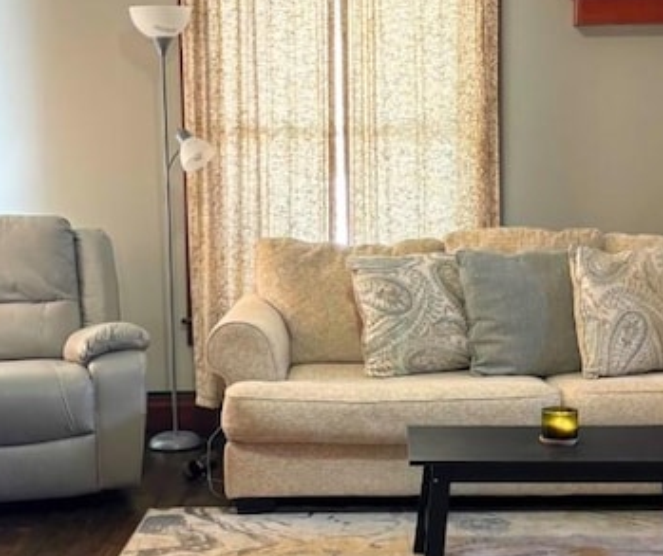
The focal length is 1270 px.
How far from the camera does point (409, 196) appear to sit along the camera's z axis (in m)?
5.26

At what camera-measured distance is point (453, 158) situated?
207 inches

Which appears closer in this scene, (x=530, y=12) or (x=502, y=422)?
(x=502, y=422)

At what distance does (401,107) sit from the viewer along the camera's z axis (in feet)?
17.2

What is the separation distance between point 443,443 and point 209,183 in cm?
211

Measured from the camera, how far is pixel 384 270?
4554 millimetres

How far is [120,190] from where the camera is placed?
212 inches

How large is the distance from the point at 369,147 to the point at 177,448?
146 centimetres

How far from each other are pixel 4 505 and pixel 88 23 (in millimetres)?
2067

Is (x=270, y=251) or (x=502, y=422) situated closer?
(x=502, y=422)

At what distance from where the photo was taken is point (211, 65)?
5.24 meters

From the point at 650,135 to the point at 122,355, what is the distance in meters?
2.39

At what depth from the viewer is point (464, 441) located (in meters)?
3.52

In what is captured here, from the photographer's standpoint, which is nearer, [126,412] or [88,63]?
[126,412]

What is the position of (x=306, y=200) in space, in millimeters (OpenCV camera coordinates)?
(-101, -321, 5268)

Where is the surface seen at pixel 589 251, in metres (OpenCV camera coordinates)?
(0.92, -0.09, 4.50)

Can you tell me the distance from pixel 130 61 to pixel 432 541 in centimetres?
278

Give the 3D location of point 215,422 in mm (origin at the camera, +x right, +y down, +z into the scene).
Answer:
(-493, 616, 5422)

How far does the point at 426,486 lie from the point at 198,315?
1945 millimetres

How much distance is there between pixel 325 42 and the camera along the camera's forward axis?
17.1ft

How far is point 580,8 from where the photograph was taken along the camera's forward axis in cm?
515
